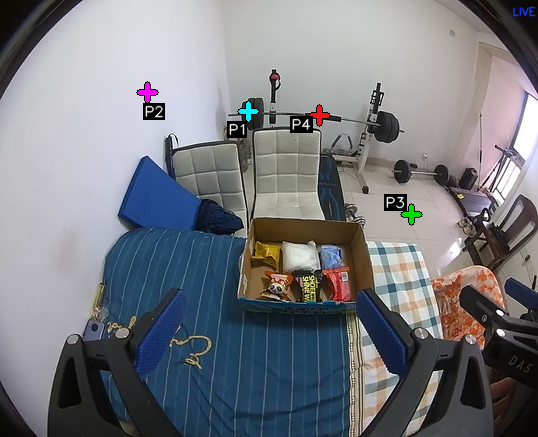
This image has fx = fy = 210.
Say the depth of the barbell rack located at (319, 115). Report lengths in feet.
6ft
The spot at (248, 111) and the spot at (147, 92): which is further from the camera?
the spot at (248, 111)
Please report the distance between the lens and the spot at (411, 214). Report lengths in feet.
6ft
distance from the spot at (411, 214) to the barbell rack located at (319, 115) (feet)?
4ft
